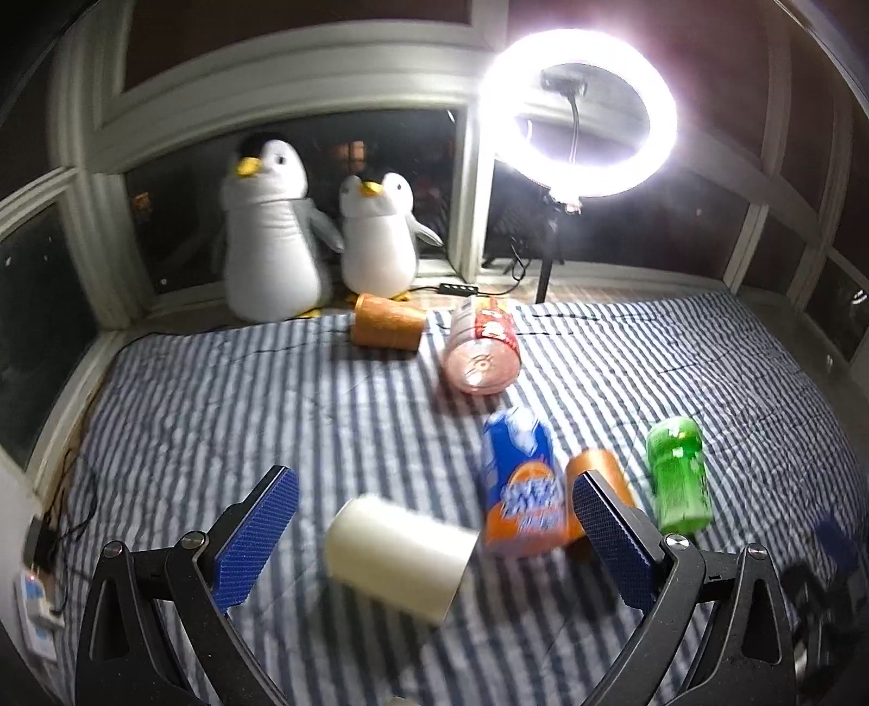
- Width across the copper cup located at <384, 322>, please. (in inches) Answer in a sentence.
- A gripper closing on the copper cup located at <384, 322> needs an opening of about 2.3in.
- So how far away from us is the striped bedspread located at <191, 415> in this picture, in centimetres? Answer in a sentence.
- Measured from the camera, the striped bedspread located at <191, 415> is 33.2cm away.
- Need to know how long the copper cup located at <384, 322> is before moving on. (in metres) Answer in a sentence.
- Physically, the copper cup located at <384, 322> is about 0.083m in length.
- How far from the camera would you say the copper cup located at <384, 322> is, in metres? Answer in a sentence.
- The camera sees the copper cup located at <384, 322> at a depth of 0.395m.
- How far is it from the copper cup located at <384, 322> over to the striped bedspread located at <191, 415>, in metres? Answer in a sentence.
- The striped bedspread located at <191, 415> lies at a distance from the copper cup located at <384, 322> of about 0.275m.
